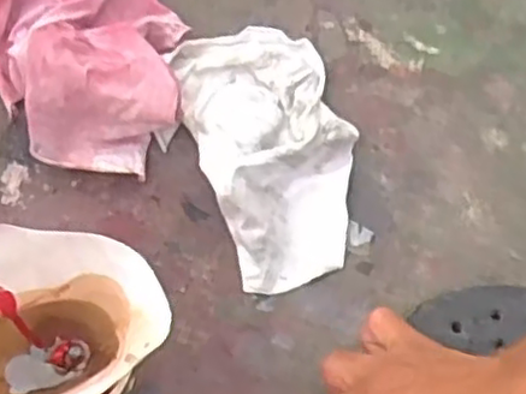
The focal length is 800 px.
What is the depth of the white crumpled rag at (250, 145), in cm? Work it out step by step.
Edges: (232, 34), (321, 277)
Real size ≈ 18.3 cm
Size in pixels = √((321 − 232)² + (277 − 34)²) = 259 px
Depth = focal length × real size / size in pixels = 800 × 18.3 / 259 = 56.5 cm
